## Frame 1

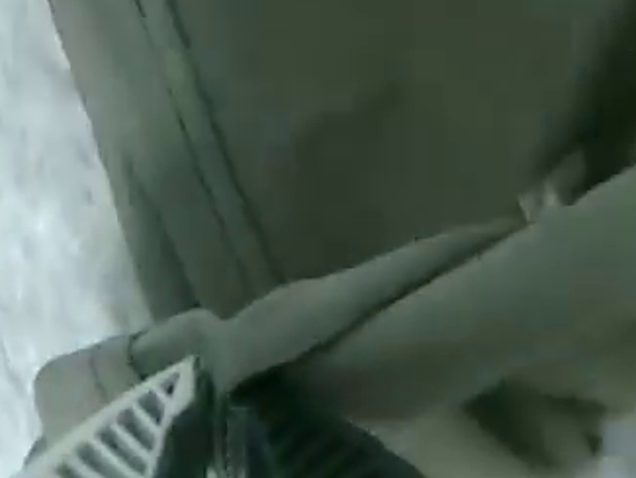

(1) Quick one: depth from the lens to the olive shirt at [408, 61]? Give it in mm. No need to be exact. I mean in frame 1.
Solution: 170 millimeters
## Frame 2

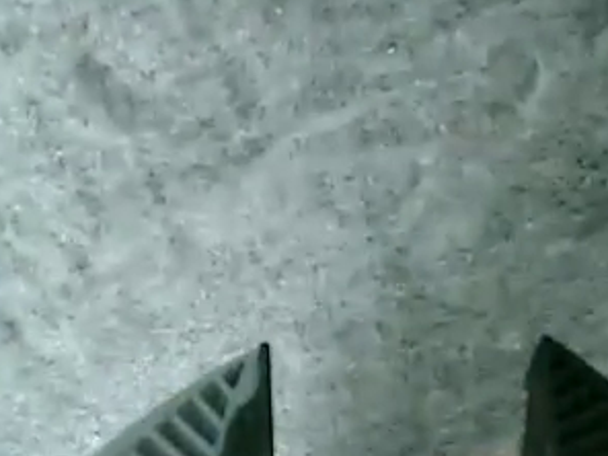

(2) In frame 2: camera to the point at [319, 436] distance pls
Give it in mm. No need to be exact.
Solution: 205 millimeters
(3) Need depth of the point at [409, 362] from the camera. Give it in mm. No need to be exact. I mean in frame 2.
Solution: 197 millimeters
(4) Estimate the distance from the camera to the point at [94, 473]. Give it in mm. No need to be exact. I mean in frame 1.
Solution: 100 millimeters
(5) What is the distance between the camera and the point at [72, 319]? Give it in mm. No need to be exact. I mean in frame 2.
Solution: 183 millimeters
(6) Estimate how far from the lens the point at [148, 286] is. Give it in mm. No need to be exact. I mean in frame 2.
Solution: 180 millimeters
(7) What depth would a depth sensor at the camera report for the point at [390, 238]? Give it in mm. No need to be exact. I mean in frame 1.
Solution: 175 millimeters
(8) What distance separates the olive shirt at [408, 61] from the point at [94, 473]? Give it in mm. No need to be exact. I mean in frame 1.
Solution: 102 millimeters
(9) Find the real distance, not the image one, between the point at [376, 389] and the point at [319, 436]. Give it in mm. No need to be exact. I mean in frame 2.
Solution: 17 millimeters
